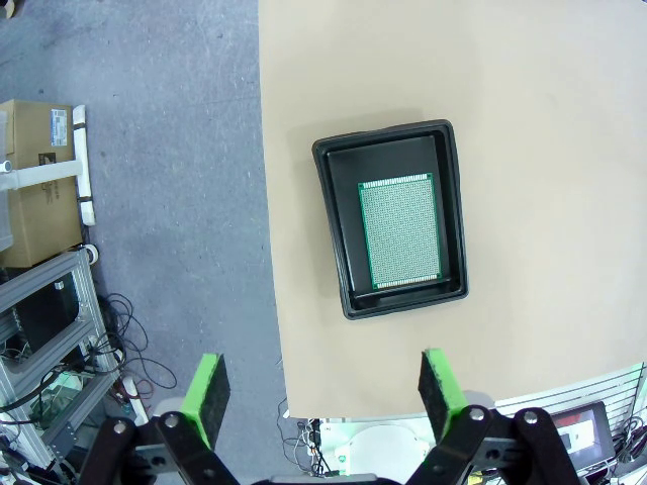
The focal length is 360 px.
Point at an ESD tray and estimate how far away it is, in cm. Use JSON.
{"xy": [334, 227], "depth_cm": 35.2}
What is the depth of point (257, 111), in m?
1.193
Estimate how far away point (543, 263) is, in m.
0.395
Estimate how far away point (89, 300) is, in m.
1.244
